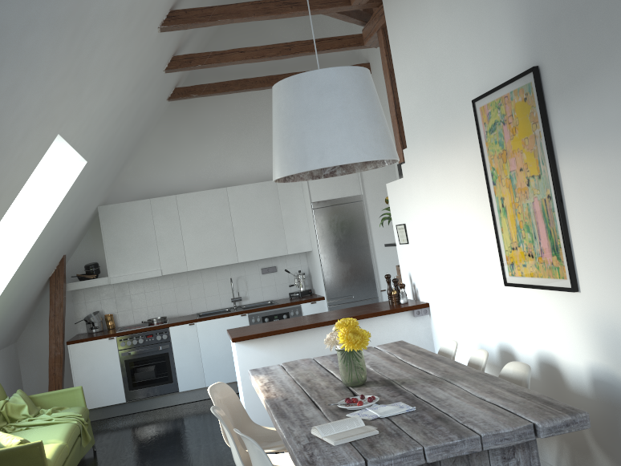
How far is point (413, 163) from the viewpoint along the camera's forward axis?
19.2 feet

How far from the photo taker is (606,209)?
11.0 ft

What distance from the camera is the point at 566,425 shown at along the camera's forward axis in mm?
2767

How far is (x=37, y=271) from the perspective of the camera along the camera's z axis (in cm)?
697

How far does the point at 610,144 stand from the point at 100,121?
3983 mm

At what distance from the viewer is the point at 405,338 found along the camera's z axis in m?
6.03

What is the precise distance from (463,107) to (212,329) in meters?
4.37

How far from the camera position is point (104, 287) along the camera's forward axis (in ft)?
28.0

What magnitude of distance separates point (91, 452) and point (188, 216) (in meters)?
2.91

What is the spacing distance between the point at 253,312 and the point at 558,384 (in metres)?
4.57

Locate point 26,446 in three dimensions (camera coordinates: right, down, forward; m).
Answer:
(-1.81, 1.36, 4.51)

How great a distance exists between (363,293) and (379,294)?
0.18 m

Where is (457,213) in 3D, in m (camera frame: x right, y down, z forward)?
(1.05, -0.14, 5.10)

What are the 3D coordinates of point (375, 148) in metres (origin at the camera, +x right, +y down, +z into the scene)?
(0.33, -0.43, 3.61)

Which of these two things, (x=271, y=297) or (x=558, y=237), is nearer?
(x=558, y=237)

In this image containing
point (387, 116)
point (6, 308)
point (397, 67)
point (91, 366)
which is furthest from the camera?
point (387, 116)

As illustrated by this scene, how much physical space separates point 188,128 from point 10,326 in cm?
314

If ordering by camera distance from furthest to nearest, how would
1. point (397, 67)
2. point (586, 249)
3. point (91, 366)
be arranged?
point (91, 366) → point (397, 67) → point (586, 249)

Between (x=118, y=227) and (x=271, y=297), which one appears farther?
(x=271, y=297)

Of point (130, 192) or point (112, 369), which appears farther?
point (130, 192)

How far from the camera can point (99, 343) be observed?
7.80m

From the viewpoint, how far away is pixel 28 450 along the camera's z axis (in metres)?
4.50

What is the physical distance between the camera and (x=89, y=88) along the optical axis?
483 cm
